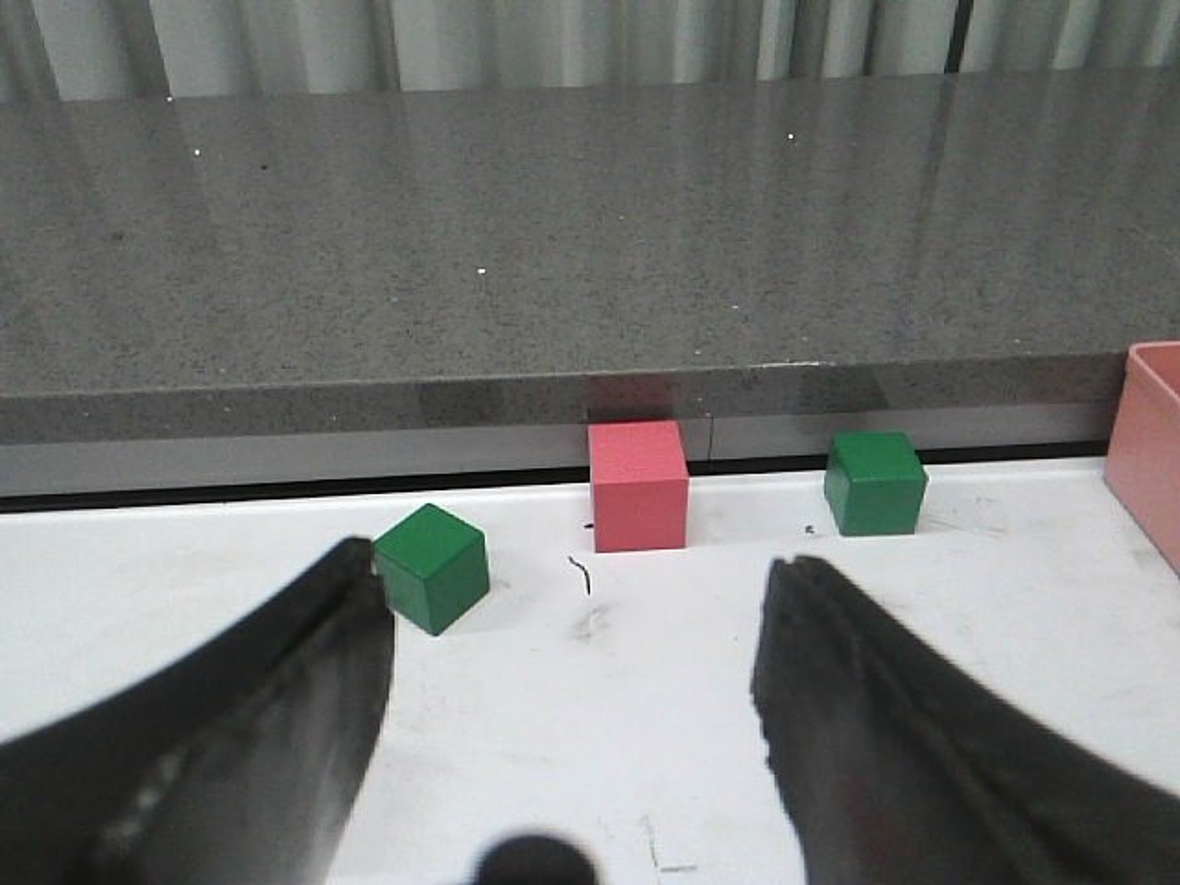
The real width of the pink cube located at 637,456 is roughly 5.7 cm.
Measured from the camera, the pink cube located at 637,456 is 56.8 cm away.
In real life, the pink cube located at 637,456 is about 8.1 cm long.
